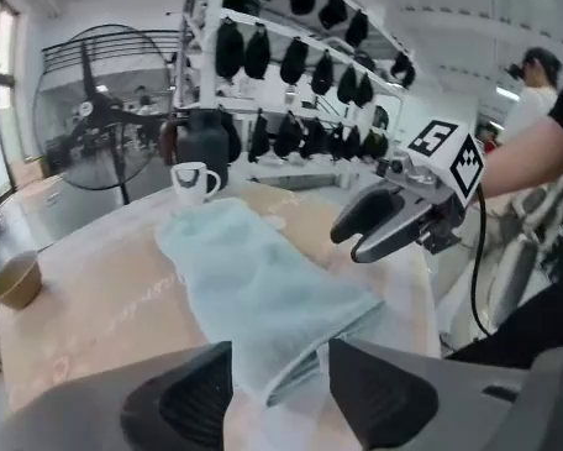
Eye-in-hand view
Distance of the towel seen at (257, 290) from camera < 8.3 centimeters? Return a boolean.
false
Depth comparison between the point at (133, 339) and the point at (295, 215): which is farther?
I'd go with the point at (295, 215).
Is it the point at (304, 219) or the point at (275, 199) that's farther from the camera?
My answer is the point at (275, 199).
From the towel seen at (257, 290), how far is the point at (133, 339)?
~15.1 centimeters
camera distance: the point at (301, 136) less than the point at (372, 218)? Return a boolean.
false
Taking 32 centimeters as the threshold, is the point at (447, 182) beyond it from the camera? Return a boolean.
false
